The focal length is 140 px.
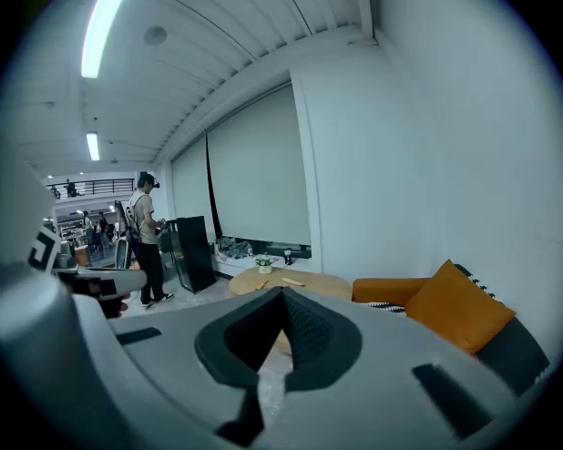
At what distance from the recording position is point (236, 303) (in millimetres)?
80

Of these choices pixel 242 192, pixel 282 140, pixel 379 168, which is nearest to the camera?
pixel 379 168

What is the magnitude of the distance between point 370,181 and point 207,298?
219.8cm

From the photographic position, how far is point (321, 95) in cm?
91.9

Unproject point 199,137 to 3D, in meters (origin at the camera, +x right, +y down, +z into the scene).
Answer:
(-1.569, -1.656, 2.093)

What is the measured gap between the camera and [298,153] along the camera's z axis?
1299mm

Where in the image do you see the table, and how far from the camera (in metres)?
(300,282), 1.036 metres

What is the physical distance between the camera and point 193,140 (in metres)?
2.198

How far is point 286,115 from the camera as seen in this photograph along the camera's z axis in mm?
1261

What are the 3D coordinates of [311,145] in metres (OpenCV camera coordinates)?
(0.260, -0.697, 1.082)

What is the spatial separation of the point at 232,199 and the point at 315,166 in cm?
133.0

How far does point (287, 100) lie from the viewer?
1.210m

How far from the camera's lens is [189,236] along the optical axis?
1.642 meters

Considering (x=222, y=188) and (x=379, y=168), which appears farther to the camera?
(x=222, y=188)

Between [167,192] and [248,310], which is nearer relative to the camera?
[248,310]

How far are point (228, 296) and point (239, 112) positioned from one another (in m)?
2.548

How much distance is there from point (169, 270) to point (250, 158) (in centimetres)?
289.5

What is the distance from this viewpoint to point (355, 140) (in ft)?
2.919
